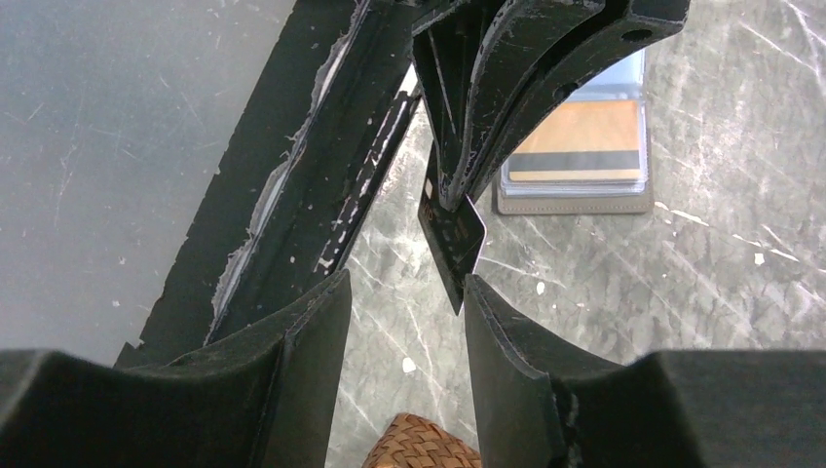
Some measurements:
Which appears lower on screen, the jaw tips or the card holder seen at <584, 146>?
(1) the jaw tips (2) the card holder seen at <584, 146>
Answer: (1)
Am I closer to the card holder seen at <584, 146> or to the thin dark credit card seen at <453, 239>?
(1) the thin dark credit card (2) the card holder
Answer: (1)
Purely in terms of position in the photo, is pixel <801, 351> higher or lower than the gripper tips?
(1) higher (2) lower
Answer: (2)
